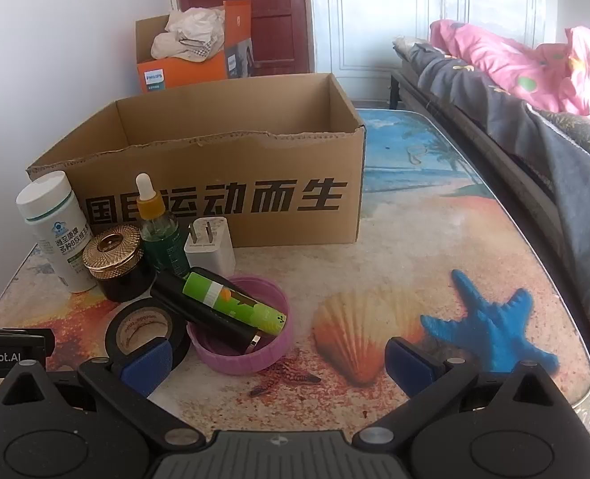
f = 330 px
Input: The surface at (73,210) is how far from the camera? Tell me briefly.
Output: From where the picture was taken, the surface at (73,210) is about 23.2 cm away.
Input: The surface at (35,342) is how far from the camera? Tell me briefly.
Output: From where the picture was taken, the surface at (35,342) is about 12.7 cm away.
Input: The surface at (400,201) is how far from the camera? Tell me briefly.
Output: From where the picture was taken, the surface at (400,201) is about 35.0 cm away.
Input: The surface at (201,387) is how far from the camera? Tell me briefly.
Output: From where the picture was taken, the surface at (201,387) is about 19.4 cm away.
